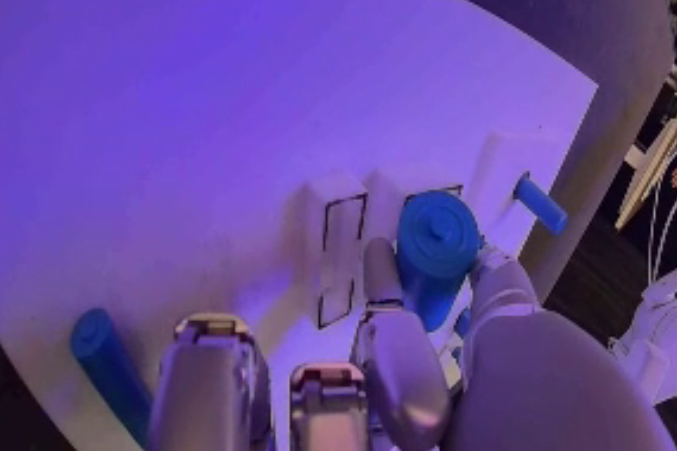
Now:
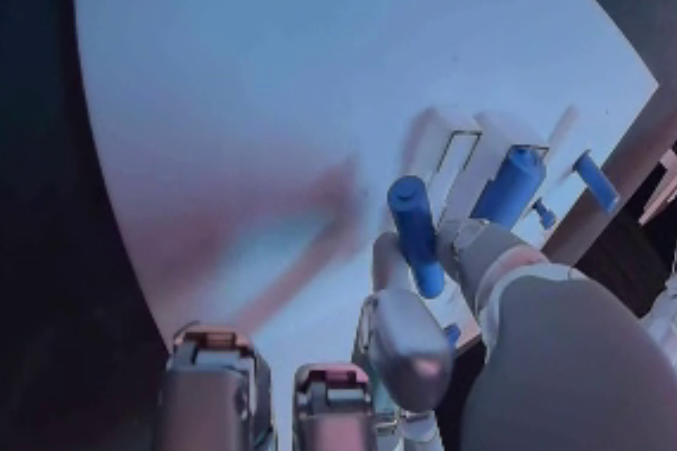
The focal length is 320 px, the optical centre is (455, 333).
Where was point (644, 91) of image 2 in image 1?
[584, 96]
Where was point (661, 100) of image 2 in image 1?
[606, 101]
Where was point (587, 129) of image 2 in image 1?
[519, 151]
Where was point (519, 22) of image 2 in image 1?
[388, 61]
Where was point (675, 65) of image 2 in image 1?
[613, 60]
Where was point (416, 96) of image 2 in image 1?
[284, 176]
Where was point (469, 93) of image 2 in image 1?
[349, 154]
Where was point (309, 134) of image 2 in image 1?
[175, 249]
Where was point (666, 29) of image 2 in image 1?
[591, 23]
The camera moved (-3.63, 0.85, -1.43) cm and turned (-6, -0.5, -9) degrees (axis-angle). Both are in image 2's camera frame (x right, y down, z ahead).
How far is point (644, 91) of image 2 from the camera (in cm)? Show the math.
Match in image 1: (584, 96)
Lens distortion: too large to triangulate
Depth by eye ≈ 24.2 cm
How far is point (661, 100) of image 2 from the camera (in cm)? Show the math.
Match in image 1: (606, 101)
Lens distortion: too large to triangulate
Depth by eye ≈ 29.7 cm
